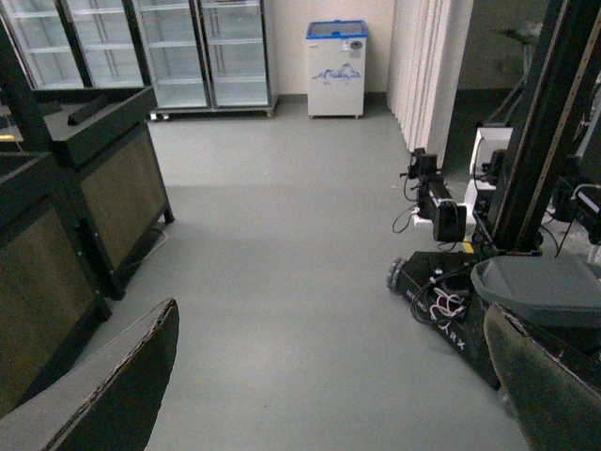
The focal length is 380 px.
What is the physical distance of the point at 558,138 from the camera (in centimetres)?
92.6

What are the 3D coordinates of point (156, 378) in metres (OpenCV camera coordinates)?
(-0.034, 0.035, 0.087)

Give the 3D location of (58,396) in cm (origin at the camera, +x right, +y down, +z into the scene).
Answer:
(-4.3, 2.9, 6.6)

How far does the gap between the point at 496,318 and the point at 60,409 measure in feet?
0.320

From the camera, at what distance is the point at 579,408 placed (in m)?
0.071

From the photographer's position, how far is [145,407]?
8.3 cm

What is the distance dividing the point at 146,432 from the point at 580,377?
0.301ft

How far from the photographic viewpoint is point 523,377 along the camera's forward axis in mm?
85

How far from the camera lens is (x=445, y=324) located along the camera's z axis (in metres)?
1.129

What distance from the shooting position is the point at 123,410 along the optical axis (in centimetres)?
7.5

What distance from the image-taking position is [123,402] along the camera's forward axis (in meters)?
0.075

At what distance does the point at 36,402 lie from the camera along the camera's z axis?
6.5cm

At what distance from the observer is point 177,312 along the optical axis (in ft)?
0.331

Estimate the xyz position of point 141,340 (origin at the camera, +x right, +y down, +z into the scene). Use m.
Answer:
(-0.034, 0.024, 0.080)
